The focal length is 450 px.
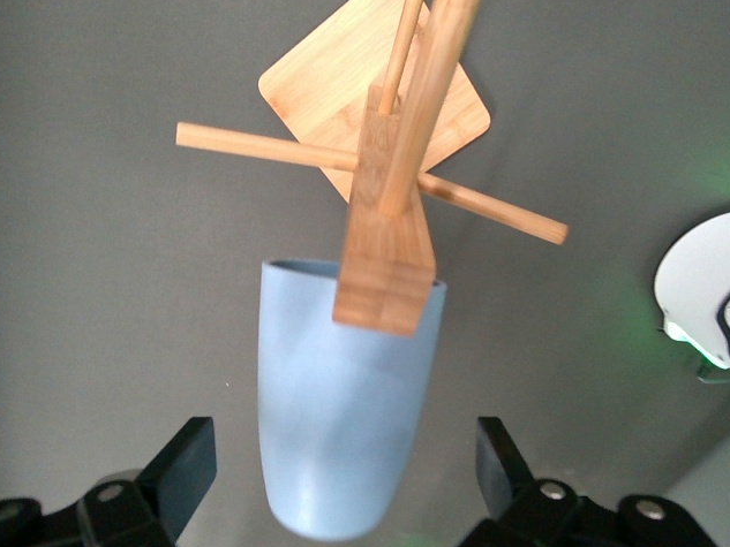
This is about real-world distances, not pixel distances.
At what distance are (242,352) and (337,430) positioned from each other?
0.437 metres

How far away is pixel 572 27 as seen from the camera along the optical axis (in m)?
0.384

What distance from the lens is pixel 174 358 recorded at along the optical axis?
0.583 m

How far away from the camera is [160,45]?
40.0cm

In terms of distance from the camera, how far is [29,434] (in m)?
0.665

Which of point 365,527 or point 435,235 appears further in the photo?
point 435,235

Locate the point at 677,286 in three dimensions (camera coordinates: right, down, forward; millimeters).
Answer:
(325, 13, 459)

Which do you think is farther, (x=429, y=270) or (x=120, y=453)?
(x=120, y=453)

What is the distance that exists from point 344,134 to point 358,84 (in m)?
0.046

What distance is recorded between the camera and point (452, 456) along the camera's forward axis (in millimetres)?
661

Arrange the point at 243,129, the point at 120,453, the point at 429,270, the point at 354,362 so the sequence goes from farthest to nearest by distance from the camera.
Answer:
the point at 120,453
the point at 243,129
the point at 354,362
the point at 429,270

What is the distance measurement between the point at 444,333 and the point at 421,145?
0.446m

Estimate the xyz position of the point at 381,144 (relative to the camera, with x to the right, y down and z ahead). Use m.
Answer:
(0.008, -0.063, 0.219)

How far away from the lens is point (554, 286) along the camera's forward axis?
512 mm

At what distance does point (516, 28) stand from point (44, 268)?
0.565m

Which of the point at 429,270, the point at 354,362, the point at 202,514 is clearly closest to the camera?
the point at 429,270

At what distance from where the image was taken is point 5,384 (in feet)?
2.015

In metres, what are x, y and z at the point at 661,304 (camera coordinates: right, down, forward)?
(0.329, 0.035, 0.490)

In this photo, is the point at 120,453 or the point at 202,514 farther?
the point at 202,514

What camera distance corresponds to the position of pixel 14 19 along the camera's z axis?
0.394m

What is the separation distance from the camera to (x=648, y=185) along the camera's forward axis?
1.481 feet

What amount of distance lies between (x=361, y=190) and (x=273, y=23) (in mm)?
311

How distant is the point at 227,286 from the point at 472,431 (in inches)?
15.51
